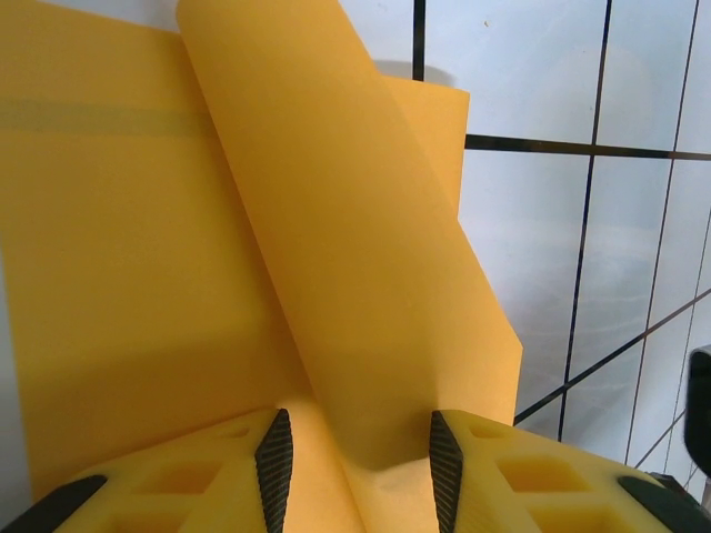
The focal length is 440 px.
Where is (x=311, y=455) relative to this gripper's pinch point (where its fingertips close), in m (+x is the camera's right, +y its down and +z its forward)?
(-0.011, 0.007, 0.004)

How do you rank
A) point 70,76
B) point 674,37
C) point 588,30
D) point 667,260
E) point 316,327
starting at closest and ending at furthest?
point 70,76
point 316,327
point 588,30
point 674,37
point 667,260

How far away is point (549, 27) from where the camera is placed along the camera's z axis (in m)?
0.14

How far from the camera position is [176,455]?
0.07m

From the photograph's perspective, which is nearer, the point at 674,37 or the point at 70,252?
the point at 70,252

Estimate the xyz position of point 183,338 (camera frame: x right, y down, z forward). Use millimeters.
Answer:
(-30, 12, 78)

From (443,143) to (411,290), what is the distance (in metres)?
0.04

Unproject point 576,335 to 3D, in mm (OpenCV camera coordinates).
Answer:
(96, 29, 188)

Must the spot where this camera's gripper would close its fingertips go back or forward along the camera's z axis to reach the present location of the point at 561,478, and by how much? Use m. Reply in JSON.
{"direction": "back", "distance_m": 0.027}

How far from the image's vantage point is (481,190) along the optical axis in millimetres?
127

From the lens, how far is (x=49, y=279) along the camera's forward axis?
6.3 centimetres

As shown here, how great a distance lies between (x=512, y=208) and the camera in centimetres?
13.9

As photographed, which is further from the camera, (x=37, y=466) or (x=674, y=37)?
(x=674, y=37)

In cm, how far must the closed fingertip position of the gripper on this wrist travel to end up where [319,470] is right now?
1.6

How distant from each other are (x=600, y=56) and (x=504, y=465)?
15.7 cm

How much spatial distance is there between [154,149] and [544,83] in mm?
123

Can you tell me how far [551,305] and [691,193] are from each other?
0.561 ft

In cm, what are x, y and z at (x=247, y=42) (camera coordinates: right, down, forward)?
(-1.6, -3.4, 6.5)

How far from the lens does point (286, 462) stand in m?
0.09

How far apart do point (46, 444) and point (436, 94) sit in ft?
0.33

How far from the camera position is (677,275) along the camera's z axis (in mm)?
273

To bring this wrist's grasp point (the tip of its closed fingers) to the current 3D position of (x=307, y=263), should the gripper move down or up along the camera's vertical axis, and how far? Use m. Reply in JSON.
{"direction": "up", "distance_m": 0.035}

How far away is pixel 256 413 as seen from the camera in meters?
0.09

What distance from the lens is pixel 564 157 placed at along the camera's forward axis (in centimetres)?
15.6

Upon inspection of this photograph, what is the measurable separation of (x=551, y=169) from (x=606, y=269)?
7.4 centimetres

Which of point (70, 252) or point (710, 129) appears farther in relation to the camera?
point (710, 129)

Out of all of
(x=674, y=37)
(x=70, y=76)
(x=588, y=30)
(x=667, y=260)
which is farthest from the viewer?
(x=667, y=260)
